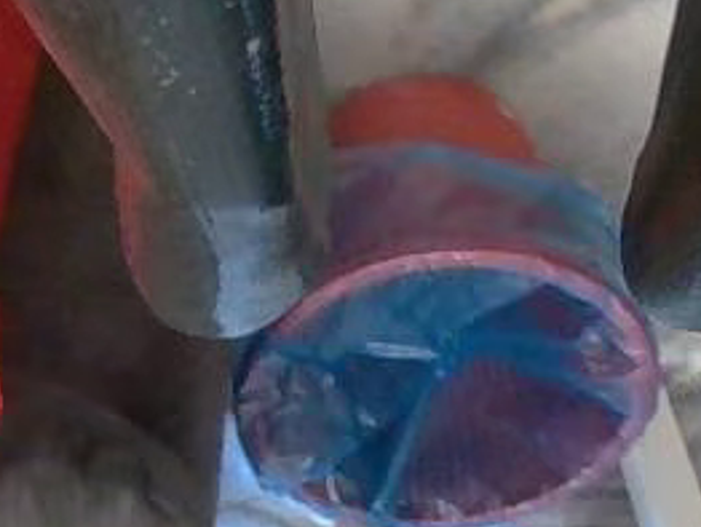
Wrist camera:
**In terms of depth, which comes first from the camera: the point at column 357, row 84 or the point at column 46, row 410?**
the point at column 46, row 410

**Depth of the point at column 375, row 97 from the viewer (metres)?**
0.80 metres

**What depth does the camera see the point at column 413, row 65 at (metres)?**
0.83 metres

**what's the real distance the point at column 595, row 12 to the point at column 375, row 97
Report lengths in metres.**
0.18 metres

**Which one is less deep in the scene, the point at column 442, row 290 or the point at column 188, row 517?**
the point at column 188, row 517

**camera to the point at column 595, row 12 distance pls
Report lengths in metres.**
0.80 metres

